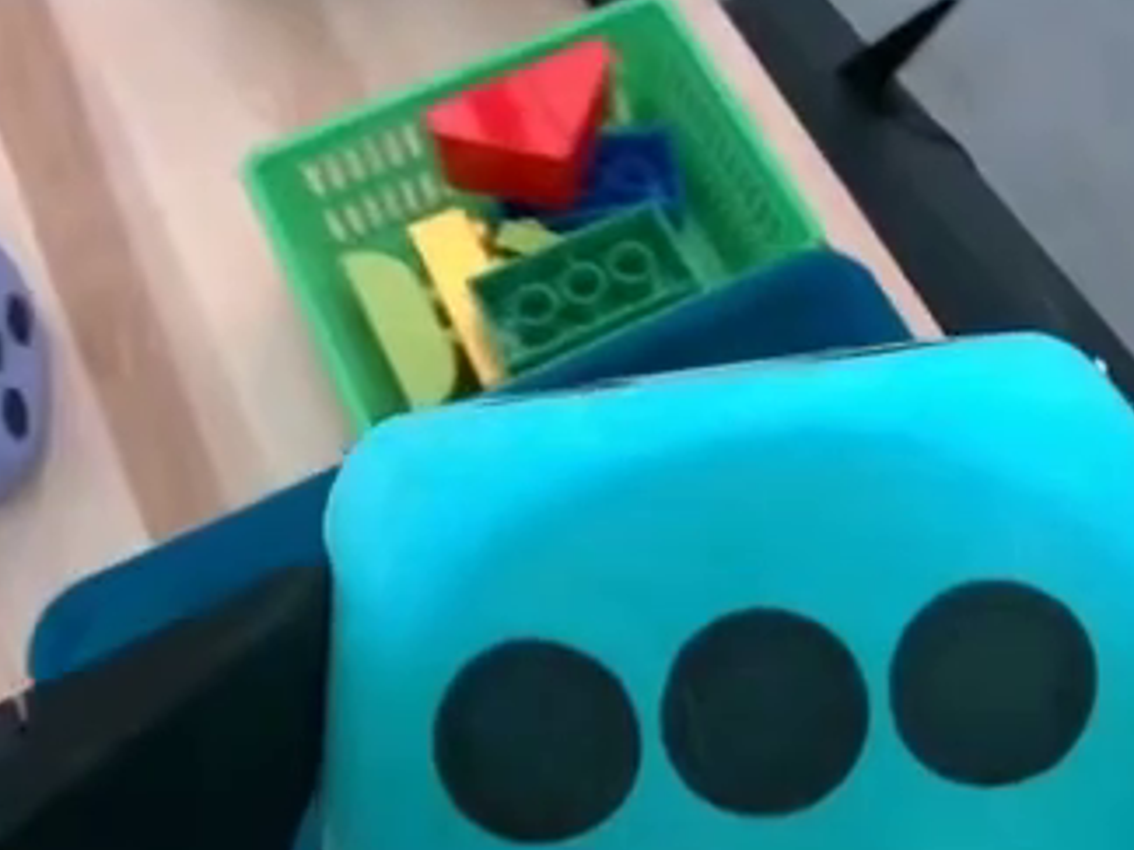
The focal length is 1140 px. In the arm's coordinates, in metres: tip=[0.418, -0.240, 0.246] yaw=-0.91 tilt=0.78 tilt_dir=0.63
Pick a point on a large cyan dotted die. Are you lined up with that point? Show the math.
Large cyan dotted die: at (754, 697)
Spot straight below the gripper: (760, 611)
Error right in the picture ~ -0.003 m
Error up in the picture ~ -0.010 m
Picture right, in the arm's axes = (cos(yaw), sin(yaw)) = (cos(-0.91), sin(-0.91)) = (0.614, -0.790)
Picture up, in the arm's axes = (-sin(yaw), cos(yaw)) = (0.790, 0.614)
Move = error right * picture right + error up * picture up = -0.003 * (0.614, -0.790) + (-0.010) * (0.790, 0.614) = (-0.010, -0.004) m
Target = tip + move = (0.418, -0.240) + (-0.010, -0.004) = (0.408, -0.244) m
Length of the move = sqrt((-0.010)**2 + (-0.004)**2) = 0.011 m
Lined up (within 0.02 m)? 0.011 < 0.02, so yes
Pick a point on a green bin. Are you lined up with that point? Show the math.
Green bin: at (547, 201)
Spot straight below the gripper: (760, 611)
Error right in the picture ~ -0.040 m
Error up in the picture ~ 0.192 m
Picture right, in the arm's axes = (cos(yaw), sin(yaw)) = (cos(-0.91), sin(-0.91)) = (0.614, -0.790)
Picture up, in the arm's axes = (-sin(yaw), cos(yaw)) = (0.790, 0.614)
Move = error right * picture right + error up * picture up = -0.040 * (0.614, -0.790) + 0.192 * (0.790, 0.614) = (0.127, 0.149) m
Target = tip + move = (0.418, -0.240) + (0.127, 0.149) = (0.545, -0.091) m
Length of the move = sqrt(0.127**2 + 0.149**2) = 0.196 m
Lined up (within 0.02 m)? 0.196 >= 0.02, so no
